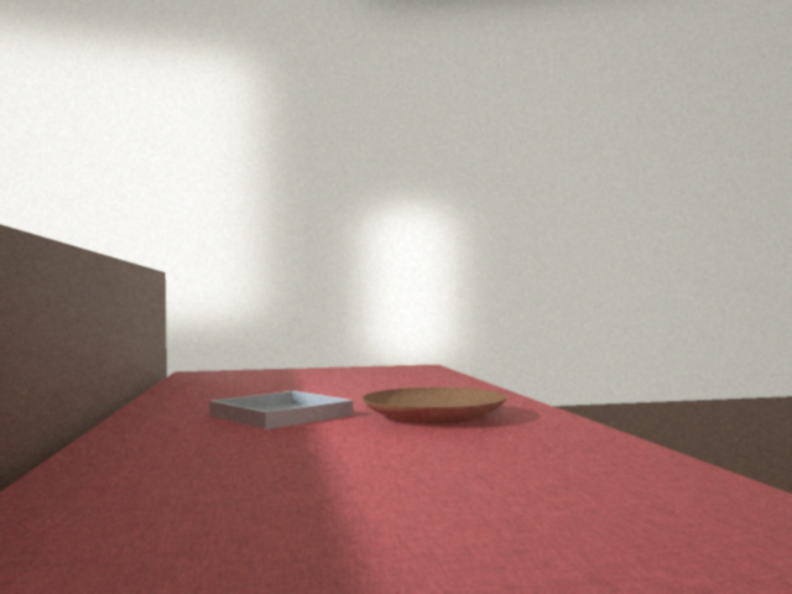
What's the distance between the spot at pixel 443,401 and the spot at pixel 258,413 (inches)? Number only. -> 12.4
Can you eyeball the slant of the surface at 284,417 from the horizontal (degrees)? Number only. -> 89
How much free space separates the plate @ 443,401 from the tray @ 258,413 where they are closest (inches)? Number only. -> 0.6
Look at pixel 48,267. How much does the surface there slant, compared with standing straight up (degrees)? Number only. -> 0
